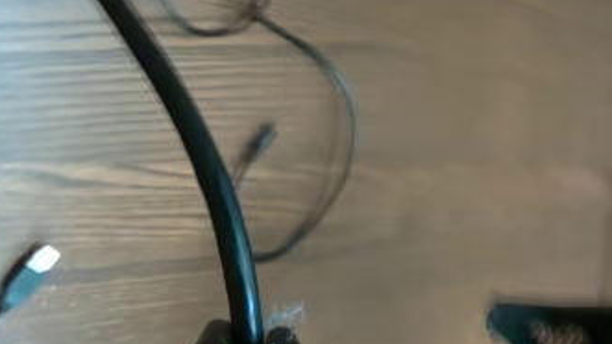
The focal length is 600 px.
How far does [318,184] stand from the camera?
0.552 meters

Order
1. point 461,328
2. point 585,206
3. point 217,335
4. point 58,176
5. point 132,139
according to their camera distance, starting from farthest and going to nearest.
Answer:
1. point 585,206
2. point 461,328
3. point 132,139
4. point 58,176
5. point 217,335

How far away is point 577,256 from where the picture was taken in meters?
0.959

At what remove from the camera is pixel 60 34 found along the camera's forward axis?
36.9 centimetres

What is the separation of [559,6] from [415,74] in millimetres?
322

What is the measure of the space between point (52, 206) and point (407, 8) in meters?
0.393

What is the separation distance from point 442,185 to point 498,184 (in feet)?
0.389

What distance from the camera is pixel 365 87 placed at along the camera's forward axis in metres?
0.575

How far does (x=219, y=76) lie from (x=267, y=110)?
0.183ft

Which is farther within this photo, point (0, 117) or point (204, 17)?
point (204, 17)

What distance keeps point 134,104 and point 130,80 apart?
0.017m

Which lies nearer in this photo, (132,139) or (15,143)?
(15,143)

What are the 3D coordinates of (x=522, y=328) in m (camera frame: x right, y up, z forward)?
(0.121, -0.087, 0.352)

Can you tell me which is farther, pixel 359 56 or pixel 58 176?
pixel 359 56

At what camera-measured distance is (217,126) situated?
1.520 feet

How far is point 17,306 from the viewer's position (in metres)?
0.377

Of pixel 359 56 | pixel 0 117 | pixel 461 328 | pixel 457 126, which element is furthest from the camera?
pixel 461 328

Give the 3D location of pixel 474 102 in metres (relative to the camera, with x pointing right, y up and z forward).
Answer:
(0.193, 0.081, 0.707)

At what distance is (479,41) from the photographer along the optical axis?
699mm

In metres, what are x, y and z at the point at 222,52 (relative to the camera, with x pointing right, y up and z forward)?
(-0.065, 0.093, 0.458)

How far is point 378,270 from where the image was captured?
62.8cm

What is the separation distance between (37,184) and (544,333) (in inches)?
12.46

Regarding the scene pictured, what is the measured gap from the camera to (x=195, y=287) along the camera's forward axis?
472 millimetres
